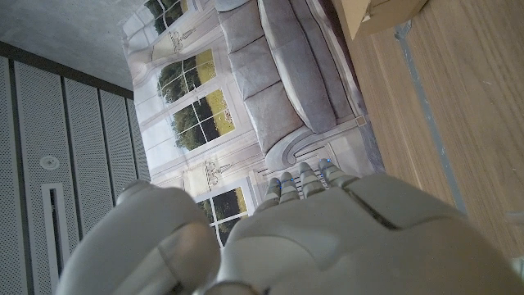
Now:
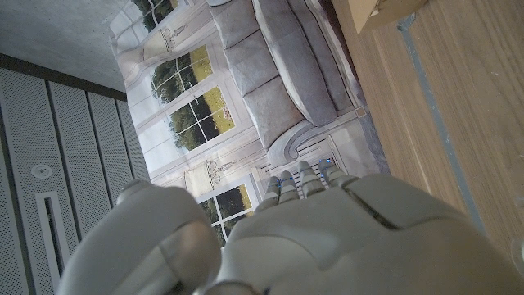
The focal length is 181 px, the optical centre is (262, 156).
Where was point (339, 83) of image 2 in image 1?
[340, 91]
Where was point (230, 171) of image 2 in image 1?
[227, 173]
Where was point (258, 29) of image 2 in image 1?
[262, 35]
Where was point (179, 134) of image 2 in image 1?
[181, 134]
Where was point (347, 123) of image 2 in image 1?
[347, 131]
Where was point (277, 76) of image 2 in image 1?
[279, 81]
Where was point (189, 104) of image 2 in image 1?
[191, 105]
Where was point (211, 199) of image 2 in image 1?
[207, 200]
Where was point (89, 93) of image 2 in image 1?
[101, 90]
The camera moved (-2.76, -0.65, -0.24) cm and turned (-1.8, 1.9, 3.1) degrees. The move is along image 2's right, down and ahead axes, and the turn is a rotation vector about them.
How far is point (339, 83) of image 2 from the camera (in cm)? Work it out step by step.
Same point in image 1: (340, 91)
Lens distortion: small, but non-square pixels can throw off triangulation
Estimated depth ~ 57.4 cm
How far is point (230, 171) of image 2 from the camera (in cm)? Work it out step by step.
Same point in image 1: (227, 173)
Lens distortion: small
Corrected for the turn = (227, 173) rotated by (1.8, -1.9, -3.1) degrees = (222, 169)
Parallax in x = 222 - 230 = -8 px, too small to triangulate
Estimated depth ~ 66.4 cm
